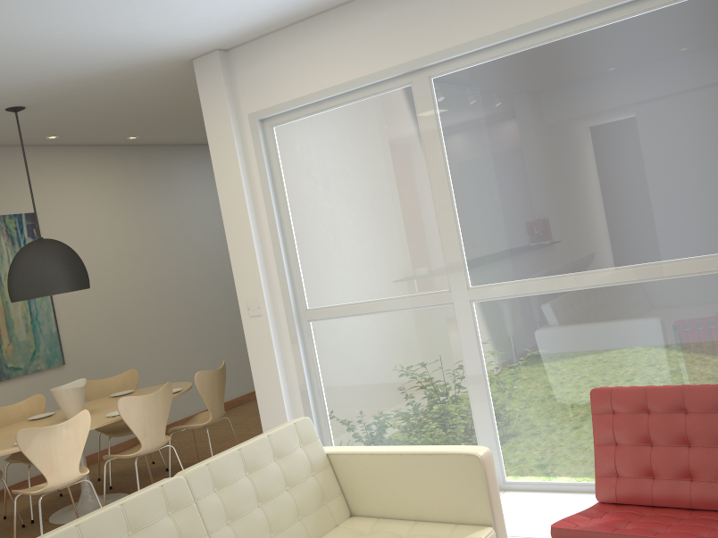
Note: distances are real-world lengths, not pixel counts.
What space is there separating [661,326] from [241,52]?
10.9 ft

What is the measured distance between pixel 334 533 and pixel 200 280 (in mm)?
6238

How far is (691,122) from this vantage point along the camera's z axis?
4.00 metres

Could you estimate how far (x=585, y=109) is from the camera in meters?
4.30

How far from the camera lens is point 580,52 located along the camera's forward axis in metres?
4.27

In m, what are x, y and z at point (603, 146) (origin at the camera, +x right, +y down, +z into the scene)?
(1.34, -0.67, 4.28)

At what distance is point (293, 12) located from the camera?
16.5ft

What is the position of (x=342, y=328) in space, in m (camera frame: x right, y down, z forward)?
(-0.11, 0.41, 5.45)

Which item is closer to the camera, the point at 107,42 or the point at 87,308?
the point at 107,42

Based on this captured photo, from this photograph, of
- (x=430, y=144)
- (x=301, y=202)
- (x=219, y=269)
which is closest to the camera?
(x=430, y=144)

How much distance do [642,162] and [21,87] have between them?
4251 mm

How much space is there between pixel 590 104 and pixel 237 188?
2.54 meters

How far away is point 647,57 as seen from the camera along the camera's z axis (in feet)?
13.4

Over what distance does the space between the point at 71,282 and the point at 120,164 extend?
2.85m

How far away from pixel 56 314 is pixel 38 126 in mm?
1878

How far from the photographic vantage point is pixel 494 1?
4.45 metres

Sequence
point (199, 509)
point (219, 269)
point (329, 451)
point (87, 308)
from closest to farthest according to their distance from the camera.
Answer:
point (199, 509) → point (329, 451) → point (87, 308) → point (219, 269)

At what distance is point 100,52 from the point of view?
5.14 m

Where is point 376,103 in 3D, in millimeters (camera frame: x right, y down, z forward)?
(112, -1068, 5055)

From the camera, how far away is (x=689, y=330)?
4.15 m

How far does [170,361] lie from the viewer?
885cm

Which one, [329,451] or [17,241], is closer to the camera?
[329,451]

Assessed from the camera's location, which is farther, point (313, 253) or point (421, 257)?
point (313, 253)
